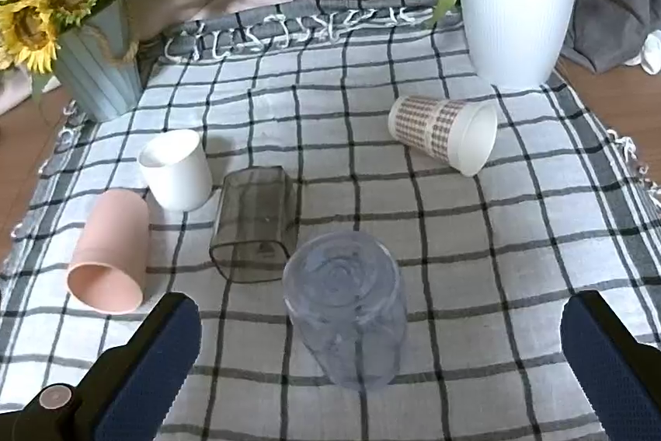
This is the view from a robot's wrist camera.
In the camera image, which way should you not move to go from the white cup seen at <172, 159> toward the patterned paper cup seen at <457, 131>, right or left? Answer: left
To crop away whatever lies beyond the patterned paper cup seen at <457, 131>, on the side opposite the white cup seen at <172, 159>, which edge of the image would you trim, right or left? Answer: right
